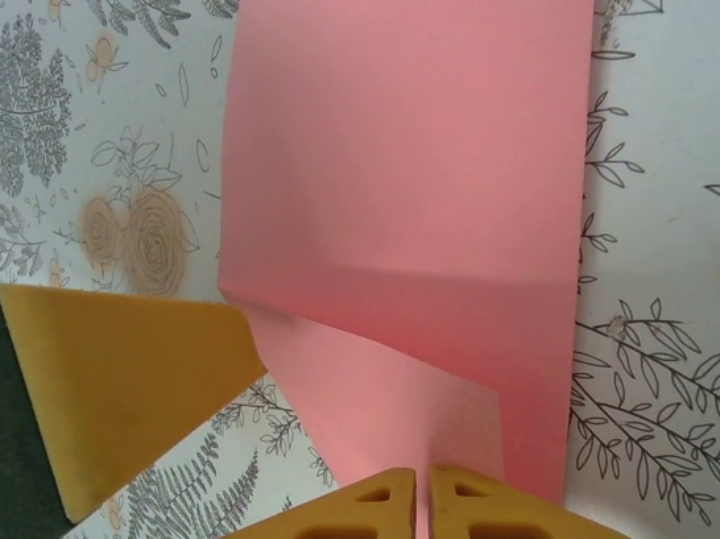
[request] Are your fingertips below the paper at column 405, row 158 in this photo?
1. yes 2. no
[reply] 1
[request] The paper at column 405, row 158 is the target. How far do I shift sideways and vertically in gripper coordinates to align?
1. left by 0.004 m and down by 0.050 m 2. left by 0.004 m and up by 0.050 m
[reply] 2
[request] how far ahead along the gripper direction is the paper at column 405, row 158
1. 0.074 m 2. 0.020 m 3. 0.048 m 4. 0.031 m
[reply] 3
